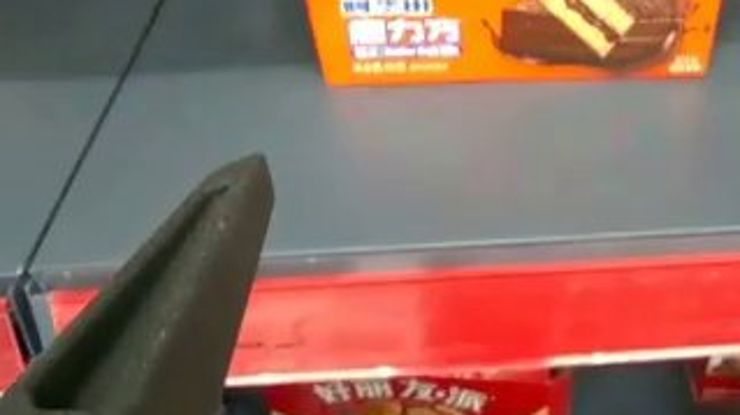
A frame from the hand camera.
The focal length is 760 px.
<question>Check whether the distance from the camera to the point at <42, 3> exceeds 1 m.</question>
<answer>No</answer>
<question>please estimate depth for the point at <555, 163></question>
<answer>31.0 cm</answer>
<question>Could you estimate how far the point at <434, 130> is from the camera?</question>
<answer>33.5 cm</answer>
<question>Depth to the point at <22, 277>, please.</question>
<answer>30.4 cm</answer>
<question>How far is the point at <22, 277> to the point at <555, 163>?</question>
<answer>20.8 cm</answer>
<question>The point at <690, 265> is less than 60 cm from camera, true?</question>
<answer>Yes</answer>
